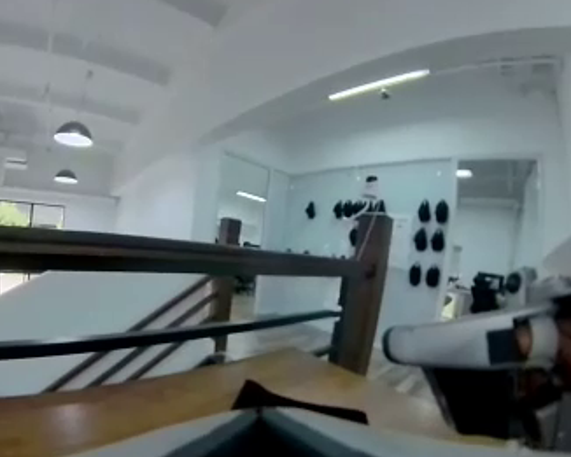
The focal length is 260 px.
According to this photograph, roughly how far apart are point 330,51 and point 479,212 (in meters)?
3.553

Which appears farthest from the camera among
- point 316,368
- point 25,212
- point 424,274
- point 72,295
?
point 25,212

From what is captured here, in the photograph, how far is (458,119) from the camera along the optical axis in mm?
2990

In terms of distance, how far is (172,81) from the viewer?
3440 mm

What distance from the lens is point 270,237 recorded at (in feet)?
13.624

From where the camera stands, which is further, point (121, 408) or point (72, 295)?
point (72, 295)

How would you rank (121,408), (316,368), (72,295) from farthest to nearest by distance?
(72,295) > (316,368) > (121,408)

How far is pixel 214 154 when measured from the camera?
337.6cm

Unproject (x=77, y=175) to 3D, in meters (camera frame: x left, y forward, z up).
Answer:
(4.100, 4.430, 1.239)

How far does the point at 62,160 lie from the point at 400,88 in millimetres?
5859

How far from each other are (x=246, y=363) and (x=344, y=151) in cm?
371.1

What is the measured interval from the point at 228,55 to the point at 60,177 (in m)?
4.107

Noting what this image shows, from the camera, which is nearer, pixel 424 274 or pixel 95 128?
pixel 424 274

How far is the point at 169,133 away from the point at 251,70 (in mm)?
1606

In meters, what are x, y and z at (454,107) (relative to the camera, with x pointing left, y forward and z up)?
(-2.080, 3.004, 1.538)

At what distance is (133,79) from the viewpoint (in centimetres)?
317.5

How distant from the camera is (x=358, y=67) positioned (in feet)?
5.163

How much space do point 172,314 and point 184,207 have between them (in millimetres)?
1743

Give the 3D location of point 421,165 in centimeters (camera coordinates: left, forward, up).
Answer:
(-170.8, 326.5, 82.8)

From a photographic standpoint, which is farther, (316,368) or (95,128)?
(95,128)

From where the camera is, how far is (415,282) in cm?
305.3

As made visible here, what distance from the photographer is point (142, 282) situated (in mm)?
1809

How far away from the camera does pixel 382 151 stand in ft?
11.620
